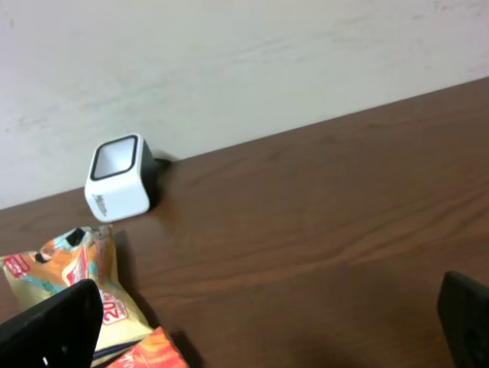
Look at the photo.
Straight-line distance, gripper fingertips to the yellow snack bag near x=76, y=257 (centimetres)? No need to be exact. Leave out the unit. 35
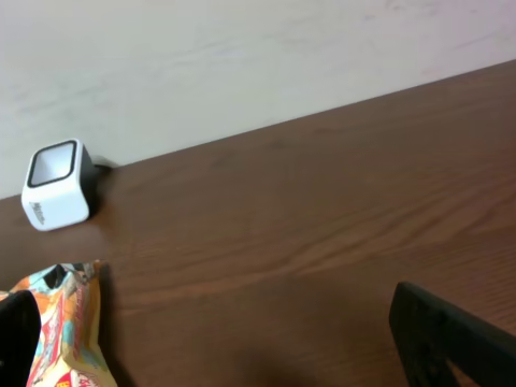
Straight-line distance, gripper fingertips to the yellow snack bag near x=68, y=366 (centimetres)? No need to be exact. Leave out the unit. 18
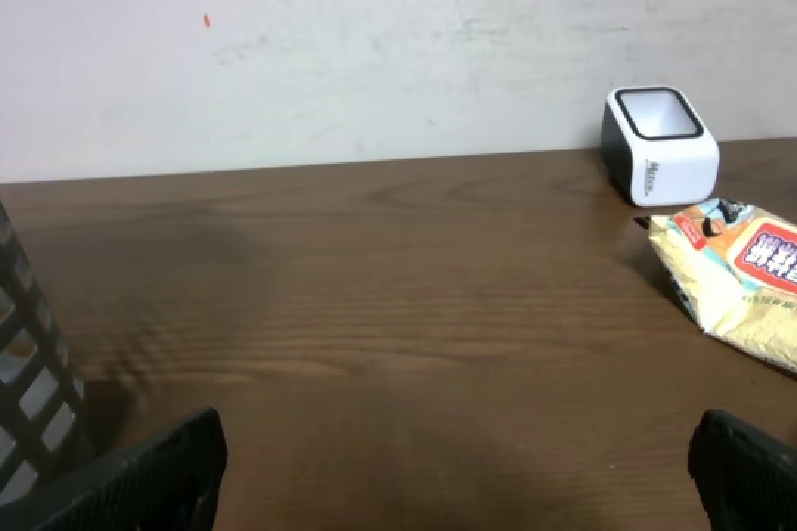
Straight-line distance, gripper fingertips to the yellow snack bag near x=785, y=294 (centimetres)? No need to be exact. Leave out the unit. 32
